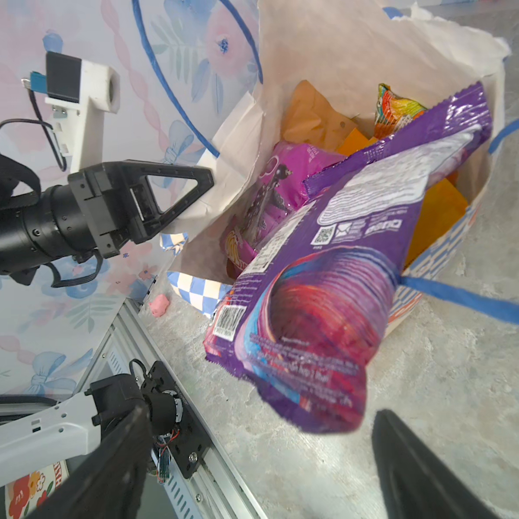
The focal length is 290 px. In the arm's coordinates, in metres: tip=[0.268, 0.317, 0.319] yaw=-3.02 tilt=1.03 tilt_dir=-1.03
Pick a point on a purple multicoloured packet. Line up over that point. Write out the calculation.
Purple multicoloured packet: at (297, 330)
Going straight down, the gripper lands at: (275, 424)
Offset right in the image ~ 0.008 m
Offset up in the image ~ 0.030 m
Image right, in the arm's axes = (cos(yaw), sin(yaw)) = (cos(-3.02), sin(-3.02)) = (-0.993, -0.121)
Image up, in the arm's axes = (-sin(yaw), cos(yaw)) = (0.121, -0.993)
Move = offset right * image right + offset up * image up = 0.008 * (-0.993, -0.121) + 0.030 * (0.121, -0.993) = (-0.004, -0.031) m
Target = tip + move = (0.268, 0.317) + (-0.004, -0.031) = (0.264, 0.286) m
Length of the move = sqrt((-0.004)**2 + (-0.031)**2) = 0.031 m
Already lined up (within 0.02 m)? 0.031 >= 0.02, so no
